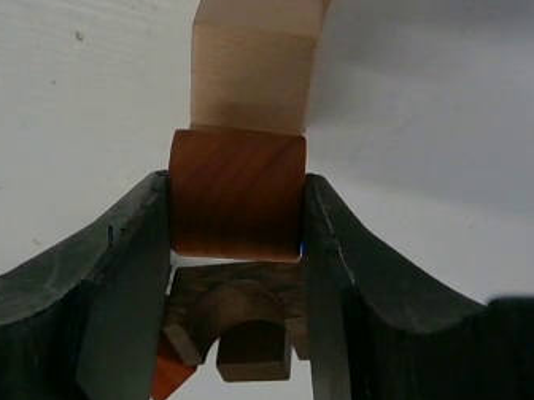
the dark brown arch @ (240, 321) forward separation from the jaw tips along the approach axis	2.3 centimetres.
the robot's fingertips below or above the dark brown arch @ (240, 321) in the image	Above.
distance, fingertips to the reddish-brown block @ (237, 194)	0.9 centimetres.
